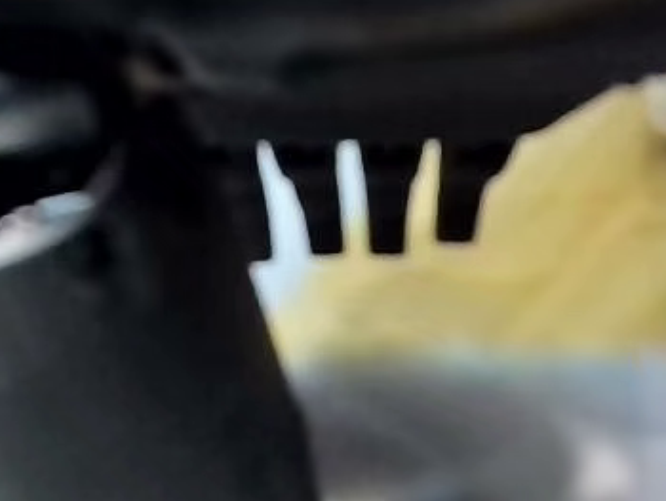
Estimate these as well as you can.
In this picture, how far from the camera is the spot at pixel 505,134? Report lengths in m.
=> 0.070 m from the camera.
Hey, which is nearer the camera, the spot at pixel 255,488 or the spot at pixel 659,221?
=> The spot at pixel 255,488 is nearer the lens.
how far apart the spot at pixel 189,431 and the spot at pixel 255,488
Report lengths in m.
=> Just about 0.014 m.
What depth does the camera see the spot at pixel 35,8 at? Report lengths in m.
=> It's about 0.050 m away.
